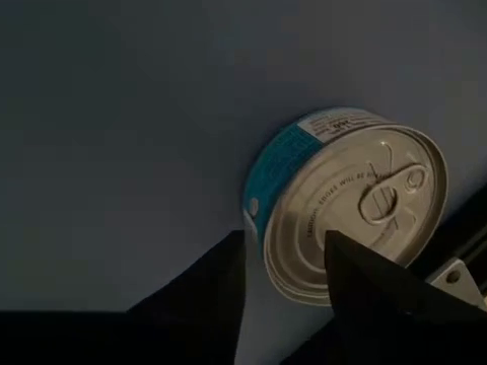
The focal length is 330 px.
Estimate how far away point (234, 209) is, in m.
0.144
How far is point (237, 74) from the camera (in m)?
0.119
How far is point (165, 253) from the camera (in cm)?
14.3
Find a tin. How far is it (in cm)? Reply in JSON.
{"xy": [348, 173], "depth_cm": 11.6}
